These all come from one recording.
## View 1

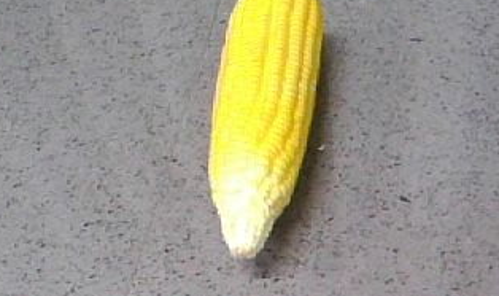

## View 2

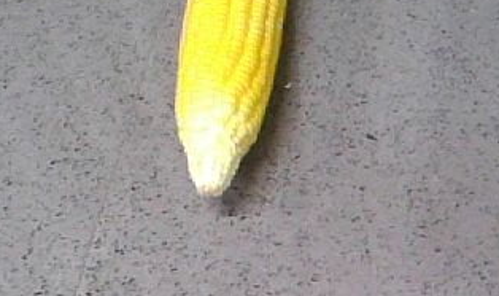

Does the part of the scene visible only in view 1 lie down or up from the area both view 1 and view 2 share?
up

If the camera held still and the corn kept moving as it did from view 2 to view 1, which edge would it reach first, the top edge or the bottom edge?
the bottom edge

